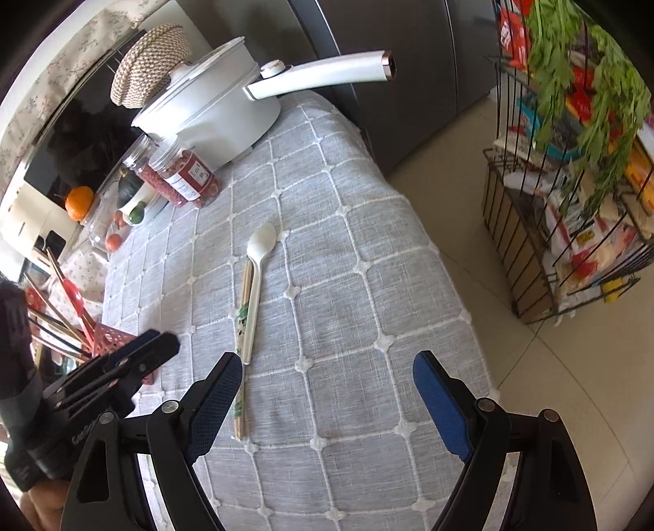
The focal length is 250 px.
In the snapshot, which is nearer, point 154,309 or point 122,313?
point 154,309

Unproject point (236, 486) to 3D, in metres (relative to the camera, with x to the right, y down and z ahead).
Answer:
(-0.093, 0.200, 0.182)

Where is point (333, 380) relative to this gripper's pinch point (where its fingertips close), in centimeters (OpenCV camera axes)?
(0.3, 3.9, 6.7)

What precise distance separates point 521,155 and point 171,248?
21.68 inches

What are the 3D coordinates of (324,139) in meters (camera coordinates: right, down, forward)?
(-0.006, -0.202, 0.303)

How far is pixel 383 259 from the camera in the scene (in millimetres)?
218

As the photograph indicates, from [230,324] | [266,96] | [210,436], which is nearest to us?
[210,436]

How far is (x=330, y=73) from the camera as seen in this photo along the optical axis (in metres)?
0.219

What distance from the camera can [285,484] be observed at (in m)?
0.171

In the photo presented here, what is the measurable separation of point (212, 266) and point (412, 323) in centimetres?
24.4

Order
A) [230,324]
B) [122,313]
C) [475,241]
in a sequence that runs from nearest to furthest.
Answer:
[230,324] < [122,313] < [475,241]

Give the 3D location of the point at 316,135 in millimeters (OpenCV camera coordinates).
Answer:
(-18, -217, 314)

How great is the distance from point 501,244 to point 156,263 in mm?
630

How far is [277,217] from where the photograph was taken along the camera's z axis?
284 mm

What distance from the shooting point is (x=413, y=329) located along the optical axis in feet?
0.615

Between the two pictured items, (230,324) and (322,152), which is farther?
(322,152)

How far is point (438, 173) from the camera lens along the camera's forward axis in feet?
1.889

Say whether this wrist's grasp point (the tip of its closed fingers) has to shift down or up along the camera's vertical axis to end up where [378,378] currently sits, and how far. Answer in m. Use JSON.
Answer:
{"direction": "down", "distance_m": 0.034}

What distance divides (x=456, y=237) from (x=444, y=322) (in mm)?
410

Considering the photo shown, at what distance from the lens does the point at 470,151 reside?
57.0 centimetres

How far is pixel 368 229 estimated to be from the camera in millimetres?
234

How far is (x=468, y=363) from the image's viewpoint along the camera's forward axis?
0.163 meters

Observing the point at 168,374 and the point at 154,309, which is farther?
the point at 154,309

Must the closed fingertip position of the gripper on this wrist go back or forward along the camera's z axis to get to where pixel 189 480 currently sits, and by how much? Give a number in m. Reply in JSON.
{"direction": "back", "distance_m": 0.087}

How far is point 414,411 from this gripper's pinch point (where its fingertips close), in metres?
0.090

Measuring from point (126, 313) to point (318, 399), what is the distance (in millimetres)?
384

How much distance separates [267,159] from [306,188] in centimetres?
10.7
